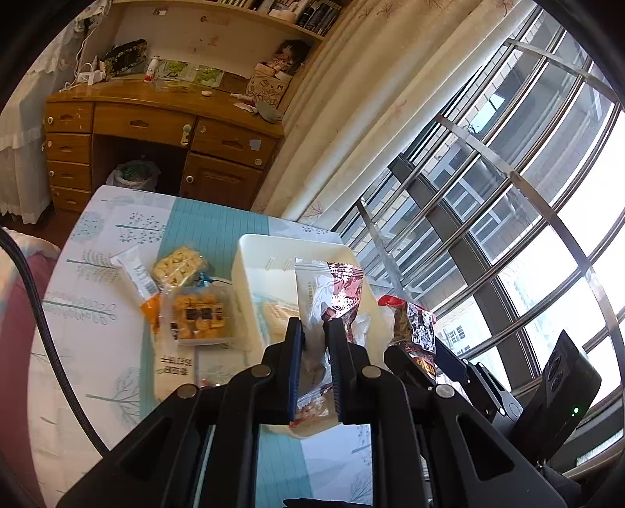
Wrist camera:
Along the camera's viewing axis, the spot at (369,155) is 45.6 centimetres out.
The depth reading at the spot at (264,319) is 37.3 centimetres.
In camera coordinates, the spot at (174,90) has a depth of 73.0 centimetres.
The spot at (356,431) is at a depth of 34.8 centimetres.
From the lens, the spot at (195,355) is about 30.6 centimetres away.
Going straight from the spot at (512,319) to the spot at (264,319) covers 45.6 centimetres.
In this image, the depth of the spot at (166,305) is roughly 29.2 centimetres.
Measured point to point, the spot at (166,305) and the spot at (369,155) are 46.4 centimetres apart.
